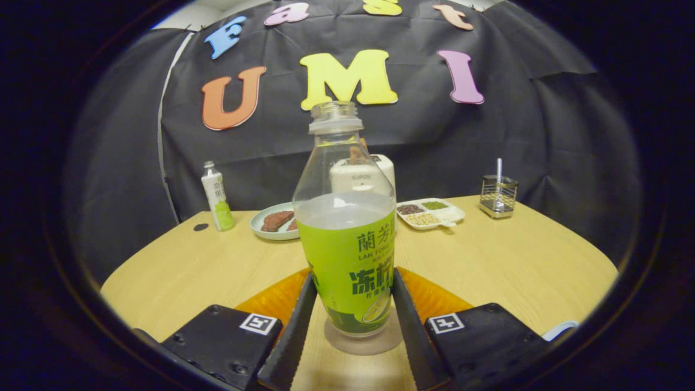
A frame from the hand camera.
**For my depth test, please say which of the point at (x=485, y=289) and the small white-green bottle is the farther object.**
small white-green bottle

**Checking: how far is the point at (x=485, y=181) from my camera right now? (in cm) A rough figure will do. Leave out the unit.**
42

